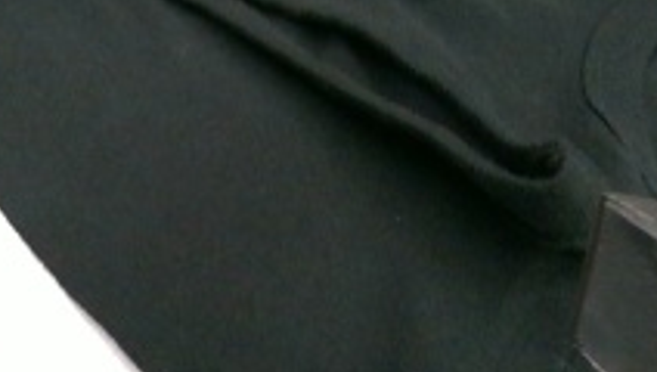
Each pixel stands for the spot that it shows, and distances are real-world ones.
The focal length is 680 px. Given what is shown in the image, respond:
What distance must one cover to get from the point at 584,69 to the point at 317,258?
10.1 cm

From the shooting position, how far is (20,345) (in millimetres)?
136

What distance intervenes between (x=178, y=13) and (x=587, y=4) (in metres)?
0.128

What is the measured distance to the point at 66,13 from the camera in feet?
0.627

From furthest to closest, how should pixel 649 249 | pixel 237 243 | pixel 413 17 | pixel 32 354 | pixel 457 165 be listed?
pixel 413 17
pixel 457 165
pixel 237 243
pixel 32 354
pixel 649 249

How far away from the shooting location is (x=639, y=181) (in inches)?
7.43

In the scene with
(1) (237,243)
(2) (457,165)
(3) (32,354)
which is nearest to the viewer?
(3) (32,354)

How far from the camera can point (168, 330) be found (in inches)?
5.71

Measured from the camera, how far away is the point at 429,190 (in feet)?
0.599

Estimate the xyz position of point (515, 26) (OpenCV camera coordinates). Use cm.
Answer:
(5.4, -4.7, 21.4)

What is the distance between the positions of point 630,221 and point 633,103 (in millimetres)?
128

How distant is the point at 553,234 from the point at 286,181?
0.067 meters

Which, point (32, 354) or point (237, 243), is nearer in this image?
point (32, 354)

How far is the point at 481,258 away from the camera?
174 mm

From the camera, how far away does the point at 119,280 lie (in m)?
0.149

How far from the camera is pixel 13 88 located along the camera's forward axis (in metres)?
0.172

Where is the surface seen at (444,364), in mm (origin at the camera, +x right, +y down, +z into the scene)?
(25, 40, 156)

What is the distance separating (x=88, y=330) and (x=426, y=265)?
0.269 feet

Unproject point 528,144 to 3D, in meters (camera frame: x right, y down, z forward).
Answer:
(0.049, -0.010, 0.183)

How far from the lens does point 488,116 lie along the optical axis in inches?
7.31

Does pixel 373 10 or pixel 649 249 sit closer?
pixel 649 249

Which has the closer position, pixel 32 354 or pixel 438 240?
pixel 32 354

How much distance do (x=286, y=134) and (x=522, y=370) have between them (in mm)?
81
